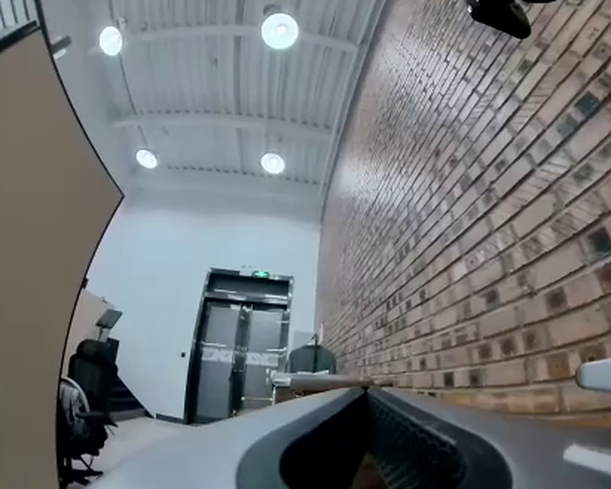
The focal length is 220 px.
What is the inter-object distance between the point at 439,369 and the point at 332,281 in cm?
224.8

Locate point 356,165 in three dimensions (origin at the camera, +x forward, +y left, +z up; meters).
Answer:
(2.356, -0.515, 0.861)

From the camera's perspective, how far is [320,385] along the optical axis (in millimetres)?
620

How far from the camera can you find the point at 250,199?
5.68m

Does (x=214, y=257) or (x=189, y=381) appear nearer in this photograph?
(x=189, y=381)

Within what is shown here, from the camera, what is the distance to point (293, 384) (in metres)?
0.61

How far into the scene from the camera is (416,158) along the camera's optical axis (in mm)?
933

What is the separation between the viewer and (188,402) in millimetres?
3336

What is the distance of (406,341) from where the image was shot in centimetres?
76.3

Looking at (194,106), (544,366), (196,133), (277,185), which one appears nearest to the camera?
(544,366)

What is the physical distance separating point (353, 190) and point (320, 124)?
123.90 inches

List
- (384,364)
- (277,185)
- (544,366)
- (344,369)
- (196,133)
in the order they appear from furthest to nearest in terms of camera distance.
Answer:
(277,185) → (196,133) → (344,369) → (384,364) → (544,366)

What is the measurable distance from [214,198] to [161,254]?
5.915ft

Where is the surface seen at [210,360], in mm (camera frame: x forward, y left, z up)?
(3846, 1865, -2073)

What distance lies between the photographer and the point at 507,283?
14.22 inches

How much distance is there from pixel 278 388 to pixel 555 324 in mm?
766

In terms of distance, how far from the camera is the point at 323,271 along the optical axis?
12.390ft

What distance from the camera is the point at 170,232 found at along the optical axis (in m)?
5.00

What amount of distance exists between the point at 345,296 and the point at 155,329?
4.00 m

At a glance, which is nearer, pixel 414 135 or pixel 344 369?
pixel 414 135

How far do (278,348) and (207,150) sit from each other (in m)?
4.76

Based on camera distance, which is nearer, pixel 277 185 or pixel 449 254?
pixel 449 254

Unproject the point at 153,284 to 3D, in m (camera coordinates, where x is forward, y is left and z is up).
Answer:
(4.368, 3.149, -0.714)
